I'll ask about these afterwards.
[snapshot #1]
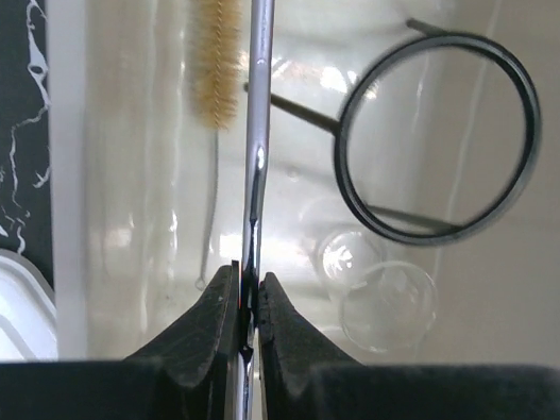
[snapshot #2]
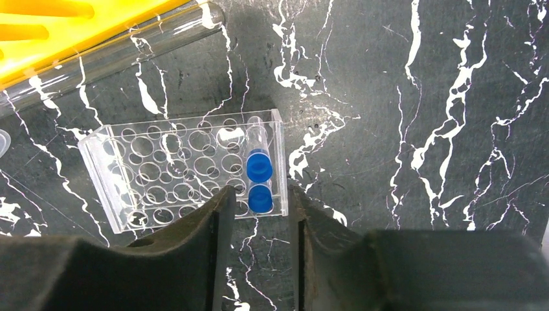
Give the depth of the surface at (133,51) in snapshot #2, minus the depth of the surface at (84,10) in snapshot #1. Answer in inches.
2.4 inches.
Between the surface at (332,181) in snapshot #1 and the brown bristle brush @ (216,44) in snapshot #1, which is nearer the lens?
The brown bristle brush @ (216,44) in snapshot #1.
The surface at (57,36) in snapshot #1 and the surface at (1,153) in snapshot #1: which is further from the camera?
The surface at (1,153) in snapshot #1.
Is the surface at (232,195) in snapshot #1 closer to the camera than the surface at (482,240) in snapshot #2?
No.
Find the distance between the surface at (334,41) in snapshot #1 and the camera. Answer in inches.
11.0 inches.
